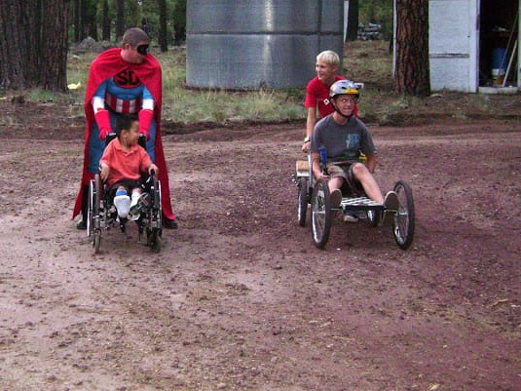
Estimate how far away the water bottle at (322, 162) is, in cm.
840.6
